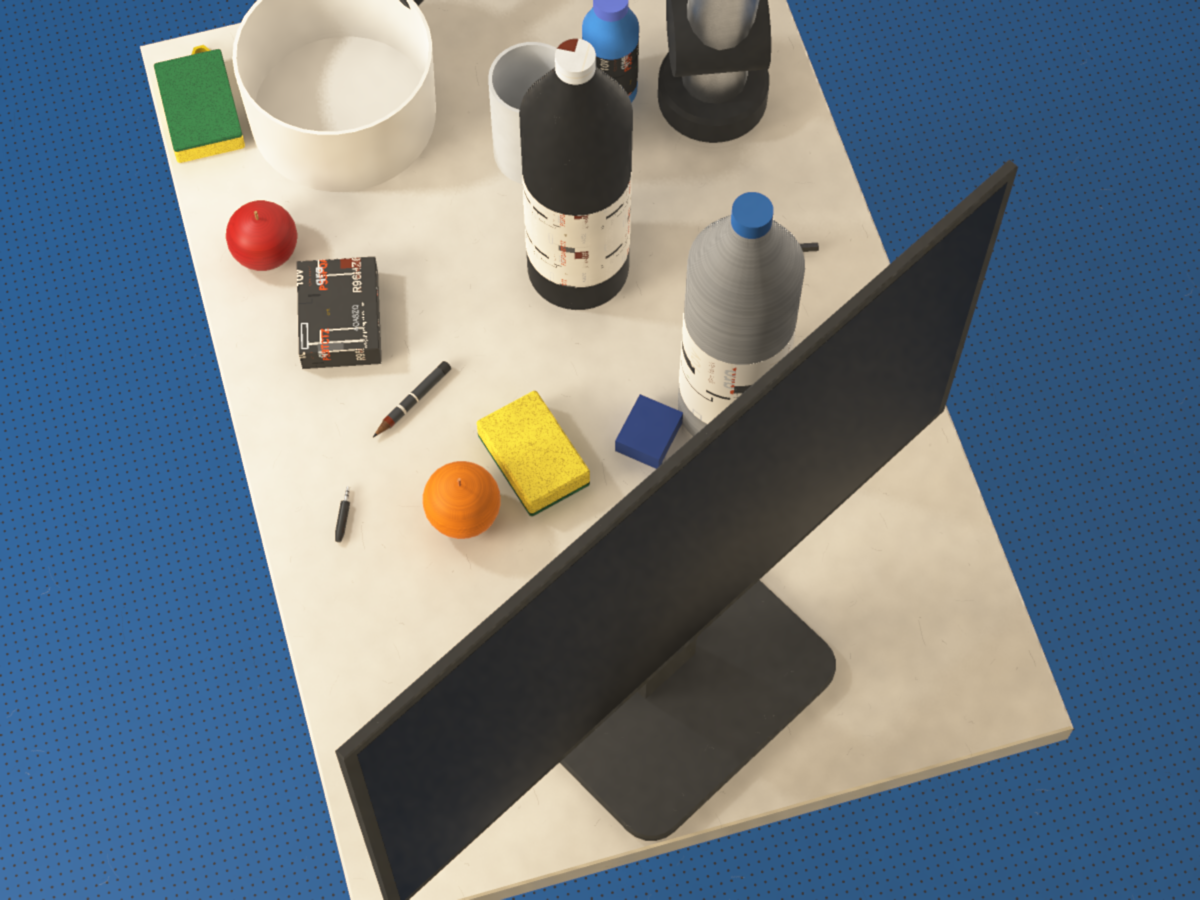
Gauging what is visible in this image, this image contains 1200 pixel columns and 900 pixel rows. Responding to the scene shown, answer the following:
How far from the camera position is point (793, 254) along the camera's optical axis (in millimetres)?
1716

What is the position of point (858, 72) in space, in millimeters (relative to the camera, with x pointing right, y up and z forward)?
(326, 476, 2929)

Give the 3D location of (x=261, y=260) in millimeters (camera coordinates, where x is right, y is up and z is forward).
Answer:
(-286, 160, 1962)

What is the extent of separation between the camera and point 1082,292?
2.79 meters

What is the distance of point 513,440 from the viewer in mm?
1901

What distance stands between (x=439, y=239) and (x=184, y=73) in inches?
10.92

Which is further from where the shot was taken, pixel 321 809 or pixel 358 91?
pixel 321 809

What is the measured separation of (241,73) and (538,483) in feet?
1.49

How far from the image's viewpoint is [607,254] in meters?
1.91

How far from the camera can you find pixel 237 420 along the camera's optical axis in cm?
193.7

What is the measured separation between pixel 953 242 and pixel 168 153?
0.81 m

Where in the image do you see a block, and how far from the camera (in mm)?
(648, 431), 1911 mm

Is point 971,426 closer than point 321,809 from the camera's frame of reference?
No

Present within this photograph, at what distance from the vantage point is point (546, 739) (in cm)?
164.5

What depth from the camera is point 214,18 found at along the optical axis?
2.96 metres

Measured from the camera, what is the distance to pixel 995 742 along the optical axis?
5.965 ft

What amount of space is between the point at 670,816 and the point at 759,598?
0.19 m

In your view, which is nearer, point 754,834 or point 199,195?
point 199,195

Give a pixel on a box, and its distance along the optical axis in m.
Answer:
[338, 312], 1.949 m
